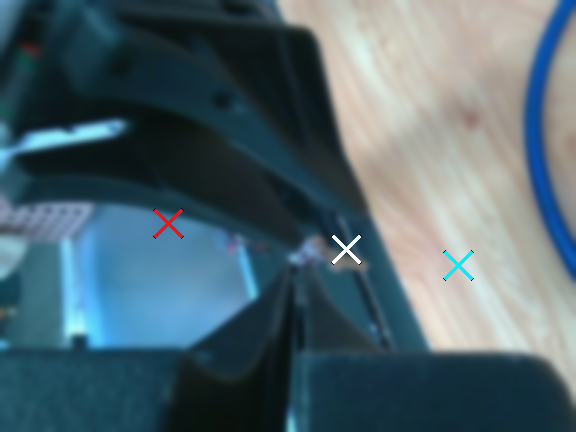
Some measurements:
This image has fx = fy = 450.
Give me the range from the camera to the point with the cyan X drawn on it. Approximately 33.3 cm
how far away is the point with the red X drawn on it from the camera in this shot Approximately 63.5 cm
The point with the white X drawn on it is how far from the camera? Approximately 41.7 cm
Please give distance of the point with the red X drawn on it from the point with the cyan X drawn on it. Approximately 42.2 cm
